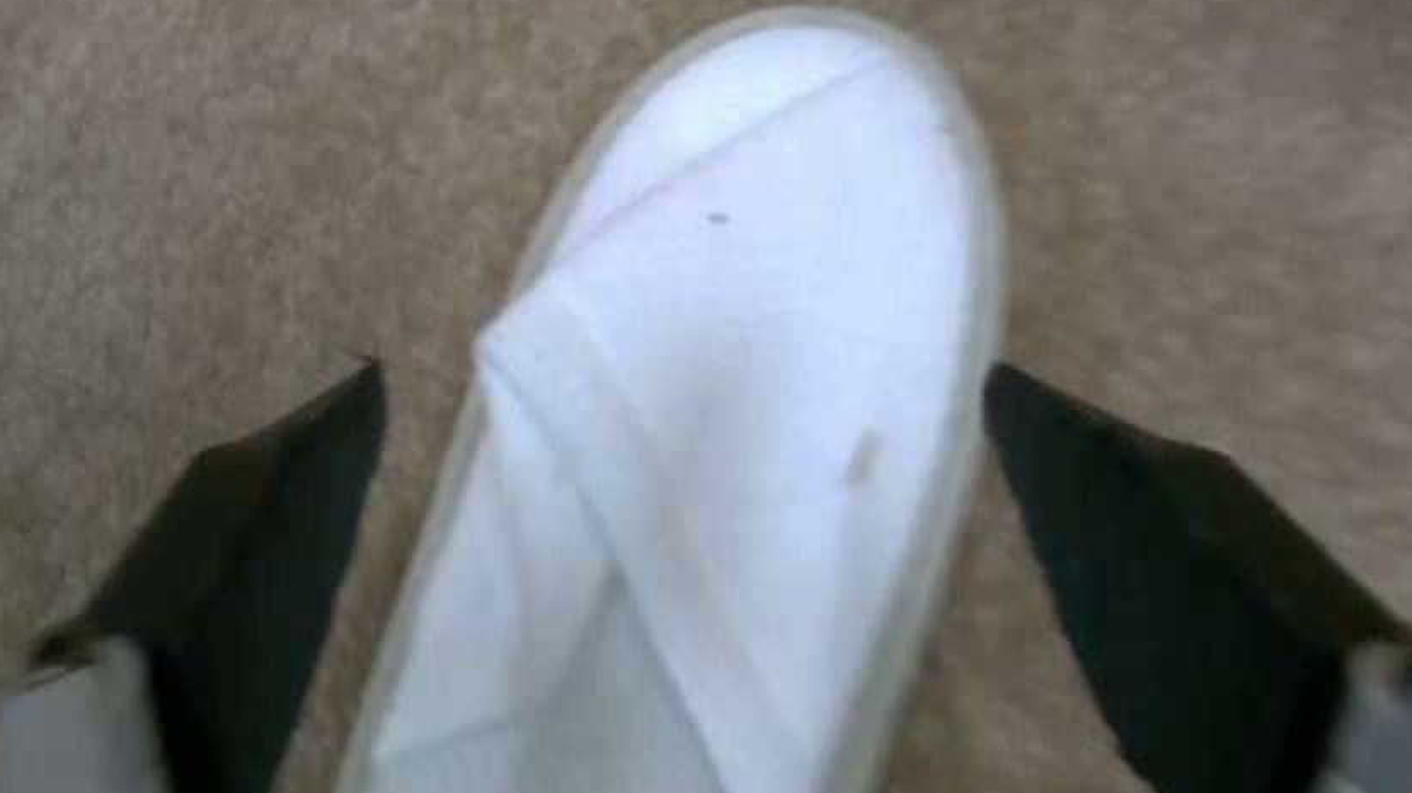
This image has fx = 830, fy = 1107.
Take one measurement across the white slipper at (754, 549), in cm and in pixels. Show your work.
Actual size ≈ 10.5 cm
Edge pixels: (450, 452), (933, 607)
Size in the image = √((933 − 450)² + (607 − 452)²) = 507 px
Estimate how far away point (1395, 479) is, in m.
0.160
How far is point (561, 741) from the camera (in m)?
0.145
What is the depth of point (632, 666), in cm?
14.6
